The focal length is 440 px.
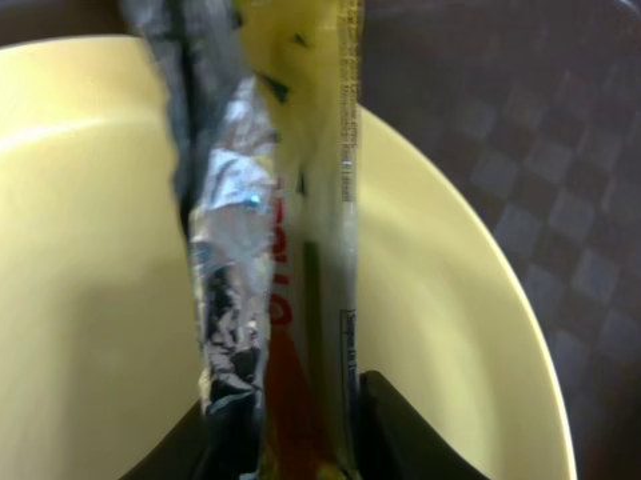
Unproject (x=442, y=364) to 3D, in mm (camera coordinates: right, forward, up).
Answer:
(29, 104, -30)

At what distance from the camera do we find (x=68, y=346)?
0.100 m

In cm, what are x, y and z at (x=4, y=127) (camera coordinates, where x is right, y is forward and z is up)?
(-7.4, 9.7, 2.7)

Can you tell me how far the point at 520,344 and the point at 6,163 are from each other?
4.95 inches

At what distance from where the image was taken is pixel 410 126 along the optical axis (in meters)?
0.129

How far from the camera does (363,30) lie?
5.26 inches

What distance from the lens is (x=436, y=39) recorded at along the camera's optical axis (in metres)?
0.137

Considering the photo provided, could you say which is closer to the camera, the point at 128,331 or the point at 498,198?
the point at 128,331

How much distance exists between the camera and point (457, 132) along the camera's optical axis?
0.130 metres

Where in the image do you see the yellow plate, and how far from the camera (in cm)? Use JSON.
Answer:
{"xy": [26, 267], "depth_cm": 10.1}

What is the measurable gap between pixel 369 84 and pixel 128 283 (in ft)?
0.288

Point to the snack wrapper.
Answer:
[282, 200]

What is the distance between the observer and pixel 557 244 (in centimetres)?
12.6

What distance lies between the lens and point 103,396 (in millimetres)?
100

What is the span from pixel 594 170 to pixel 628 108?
0.084 feet

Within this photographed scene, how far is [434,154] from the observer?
5.02 inches

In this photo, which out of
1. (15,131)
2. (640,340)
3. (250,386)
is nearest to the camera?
(250,386)

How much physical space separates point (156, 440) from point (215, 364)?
0.040 meters

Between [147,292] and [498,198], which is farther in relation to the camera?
[498,198]
